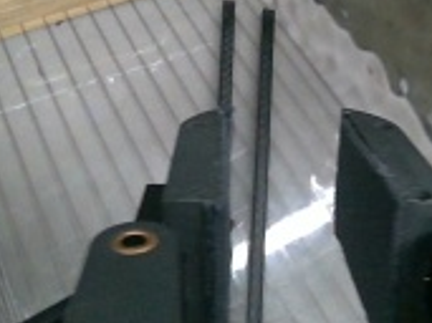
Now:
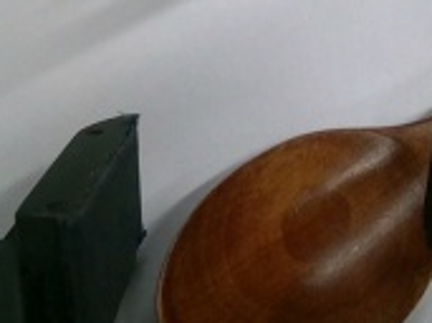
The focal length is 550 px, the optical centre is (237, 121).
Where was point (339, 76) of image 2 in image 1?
out of view
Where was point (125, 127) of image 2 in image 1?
on the gripper
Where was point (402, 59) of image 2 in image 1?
out of view
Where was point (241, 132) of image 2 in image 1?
out of view
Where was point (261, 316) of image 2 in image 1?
out of view
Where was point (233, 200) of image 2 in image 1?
out of view
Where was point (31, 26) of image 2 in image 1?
out of view
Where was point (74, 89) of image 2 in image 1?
out of view
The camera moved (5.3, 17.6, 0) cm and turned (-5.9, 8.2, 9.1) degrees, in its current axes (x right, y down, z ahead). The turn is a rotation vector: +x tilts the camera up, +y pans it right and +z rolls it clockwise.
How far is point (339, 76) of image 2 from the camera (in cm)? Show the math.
In image 1: out of view, so can't triangulate
Depth: about 14.2 cm
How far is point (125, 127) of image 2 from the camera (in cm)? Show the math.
In image 1: it moves with the camera, so can't triangulate
Depth: about 9.0 cm
